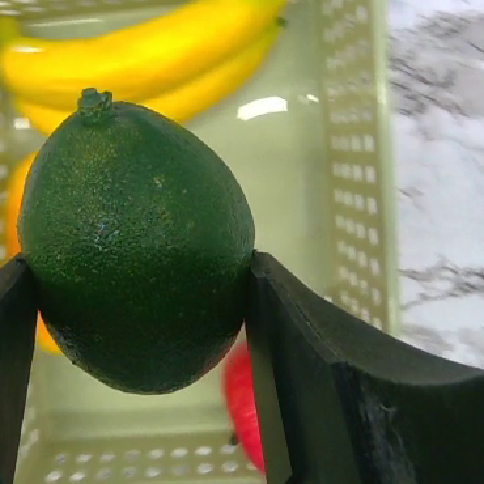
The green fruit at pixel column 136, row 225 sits 11.4 centimeters from the camera.
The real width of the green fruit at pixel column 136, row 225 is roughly 6.2 centimeters.
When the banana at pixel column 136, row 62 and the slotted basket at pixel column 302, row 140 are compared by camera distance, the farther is the slotted basket.
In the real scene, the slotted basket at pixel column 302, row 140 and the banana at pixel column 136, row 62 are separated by 12.0 centimeters, point to point.
